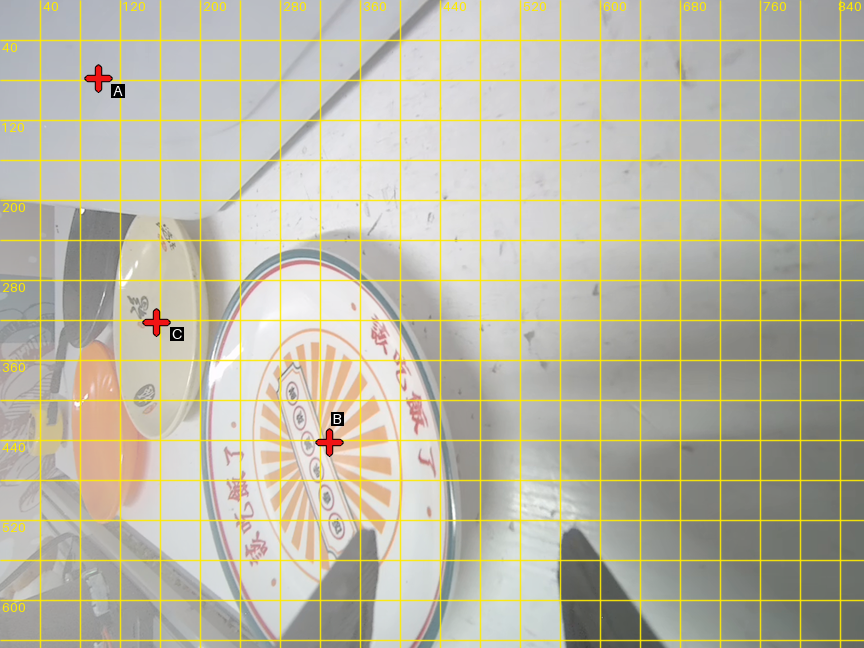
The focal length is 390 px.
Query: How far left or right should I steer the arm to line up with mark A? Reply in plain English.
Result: 0.120 m left, more or less.
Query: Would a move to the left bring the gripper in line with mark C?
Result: yes
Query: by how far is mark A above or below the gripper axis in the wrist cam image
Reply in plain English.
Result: Offset is 0.099 m up.
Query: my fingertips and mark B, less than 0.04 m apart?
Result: no
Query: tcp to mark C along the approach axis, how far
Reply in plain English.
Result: Mark C: 0.209 m.
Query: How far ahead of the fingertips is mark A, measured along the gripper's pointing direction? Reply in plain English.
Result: Approximately 0.088 m.
